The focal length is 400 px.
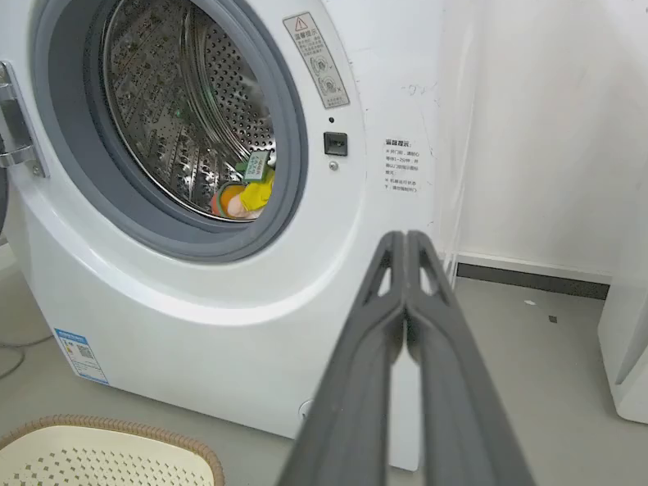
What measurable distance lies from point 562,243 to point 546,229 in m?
0.049

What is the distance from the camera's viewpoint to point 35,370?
0.857 meters

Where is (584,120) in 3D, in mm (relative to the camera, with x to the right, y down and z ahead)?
(493, -234, 680)

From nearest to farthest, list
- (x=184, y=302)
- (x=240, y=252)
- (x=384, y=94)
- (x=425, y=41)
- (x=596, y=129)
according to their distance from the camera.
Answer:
(x=425, y=41) < (x=384, y=94) < (x=240, y=252) < (x=184, y=302) < (x=596, y=129)

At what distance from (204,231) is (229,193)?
8.8 centimetres

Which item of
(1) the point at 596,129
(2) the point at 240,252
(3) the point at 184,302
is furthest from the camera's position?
(1) the point at 596,129

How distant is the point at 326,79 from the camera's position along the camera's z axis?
352mm

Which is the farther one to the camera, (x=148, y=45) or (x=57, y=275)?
(x=148, y=45)

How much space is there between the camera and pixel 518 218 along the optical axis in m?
0.835

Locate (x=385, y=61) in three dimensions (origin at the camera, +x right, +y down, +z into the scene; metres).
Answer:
(0.048, -0.142, 0.305)

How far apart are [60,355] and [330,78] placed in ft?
2.706

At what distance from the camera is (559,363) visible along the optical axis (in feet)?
2.359

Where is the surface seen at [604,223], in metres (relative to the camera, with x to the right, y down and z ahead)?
(0.587, -0.039, 0.756)

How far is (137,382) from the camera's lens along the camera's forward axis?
2.353 feet

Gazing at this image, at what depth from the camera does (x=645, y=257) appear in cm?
52.0

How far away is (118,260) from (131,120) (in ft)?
0.907

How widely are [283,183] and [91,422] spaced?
0.388m

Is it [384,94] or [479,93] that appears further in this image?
[479,93]

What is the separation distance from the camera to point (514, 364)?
731 millimetres

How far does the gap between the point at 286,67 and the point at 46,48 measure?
28.6 centimetres

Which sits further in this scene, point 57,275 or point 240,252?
point 57,275

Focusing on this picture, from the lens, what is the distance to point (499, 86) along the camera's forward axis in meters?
0.719

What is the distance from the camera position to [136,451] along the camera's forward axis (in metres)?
0.550
